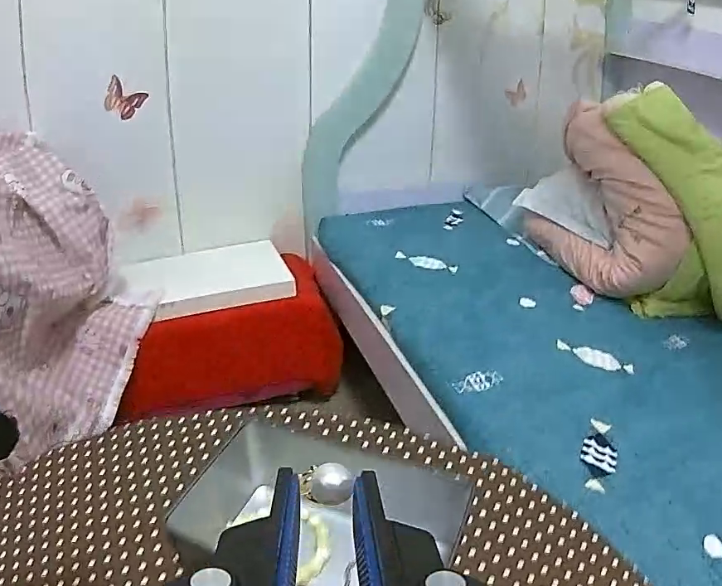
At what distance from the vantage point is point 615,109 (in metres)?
1.146

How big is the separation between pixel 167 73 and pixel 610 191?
1.189 metres

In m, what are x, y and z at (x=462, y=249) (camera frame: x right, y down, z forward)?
(0.281, -0.125, 1.406)

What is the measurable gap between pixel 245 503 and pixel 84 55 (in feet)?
4.420

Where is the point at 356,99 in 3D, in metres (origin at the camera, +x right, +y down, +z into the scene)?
(-0.005, -0.576, 1.443)

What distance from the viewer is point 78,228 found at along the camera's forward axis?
3.406ft

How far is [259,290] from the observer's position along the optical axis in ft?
4.219

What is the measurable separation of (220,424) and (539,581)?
0.269m

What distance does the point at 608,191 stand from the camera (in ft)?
3.850

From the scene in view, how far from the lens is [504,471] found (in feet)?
1.157

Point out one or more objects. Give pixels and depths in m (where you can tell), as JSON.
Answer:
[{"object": "teal mattress", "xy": [656, 416], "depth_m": 0.808}, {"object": "pearl charm", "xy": [331, 484], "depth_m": 0.127}, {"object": "pale yellow bracelet", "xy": [321, 549]}, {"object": "open metal tin", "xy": [431, 506], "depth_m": 0.243}, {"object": "red stool", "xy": [234, 340], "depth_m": 1.266}]

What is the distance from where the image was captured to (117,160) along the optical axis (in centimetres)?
129.3

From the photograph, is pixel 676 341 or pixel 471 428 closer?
pixel 471 428

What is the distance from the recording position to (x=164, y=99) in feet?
4.164

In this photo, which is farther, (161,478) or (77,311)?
(77,311)

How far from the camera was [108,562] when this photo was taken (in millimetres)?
267

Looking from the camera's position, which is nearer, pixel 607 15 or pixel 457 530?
pixel 457 530

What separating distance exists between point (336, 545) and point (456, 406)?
658 mm
